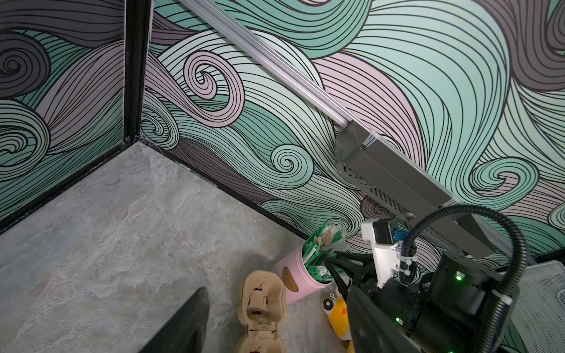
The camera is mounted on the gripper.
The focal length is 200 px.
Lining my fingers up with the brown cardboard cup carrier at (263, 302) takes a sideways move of 1.2 inches to the left.
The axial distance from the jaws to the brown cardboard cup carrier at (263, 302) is 9.4 inches.
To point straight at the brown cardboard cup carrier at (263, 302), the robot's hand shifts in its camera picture down.
